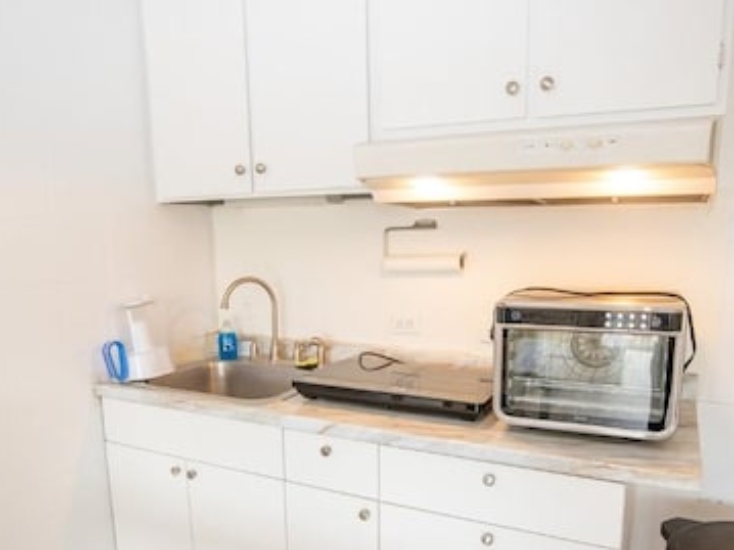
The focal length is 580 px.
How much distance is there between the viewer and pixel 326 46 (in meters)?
1.84

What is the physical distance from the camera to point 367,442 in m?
1.55

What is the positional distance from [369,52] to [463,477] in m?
1.23

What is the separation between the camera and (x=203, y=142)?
2070 mm

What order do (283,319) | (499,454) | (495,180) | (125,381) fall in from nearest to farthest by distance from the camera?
(499,454) → (495,180) → (125,381) → (283,319)

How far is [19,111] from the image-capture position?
180cm

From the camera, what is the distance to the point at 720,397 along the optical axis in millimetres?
1777

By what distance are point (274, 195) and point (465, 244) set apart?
0.67 metres

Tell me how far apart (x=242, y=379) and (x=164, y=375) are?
0.34 metres

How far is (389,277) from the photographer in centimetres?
218

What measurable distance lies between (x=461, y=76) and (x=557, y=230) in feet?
1.96

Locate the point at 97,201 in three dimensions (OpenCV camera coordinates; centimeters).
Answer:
(-91, -24, 201)

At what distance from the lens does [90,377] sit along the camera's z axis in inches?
78.4

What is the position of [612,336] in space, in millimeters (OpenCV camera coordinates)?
(590, 153, 1397)

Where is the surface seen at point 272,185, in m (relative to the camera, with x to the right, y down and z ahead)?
(-0.31, -0.28, 1.95)

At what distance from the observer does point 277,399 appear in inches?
71.0

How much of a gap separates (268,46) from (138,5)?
23.1 inches

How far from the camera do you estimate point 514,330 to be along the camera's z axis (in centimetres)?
148

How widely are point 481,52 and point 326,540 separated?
56.5 inches

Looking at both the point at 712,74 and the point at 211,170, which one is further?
the point at 211,170

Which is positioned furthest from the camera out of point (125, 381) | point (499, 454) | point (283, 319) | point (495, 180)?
point (283, 319)
